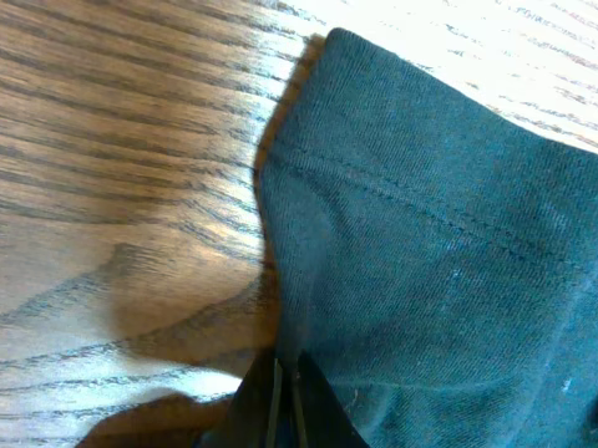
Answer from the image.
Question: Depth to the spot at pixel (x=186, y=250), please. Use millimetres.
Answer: 85 mm.

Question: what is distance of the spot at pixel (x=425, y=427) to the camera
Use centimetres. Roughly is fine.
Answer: 11 cm.

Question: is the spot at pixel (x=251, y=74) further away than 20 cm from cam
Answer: No.

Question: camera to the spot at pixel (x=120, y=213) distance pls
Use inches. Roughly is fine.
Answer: 3 in.

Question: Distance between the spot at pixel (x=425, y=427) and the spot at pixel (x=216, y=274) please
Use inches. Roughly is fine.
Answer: 3 in.

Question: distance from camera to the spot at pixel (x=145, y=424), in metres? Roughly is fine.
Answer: 0.09 m.

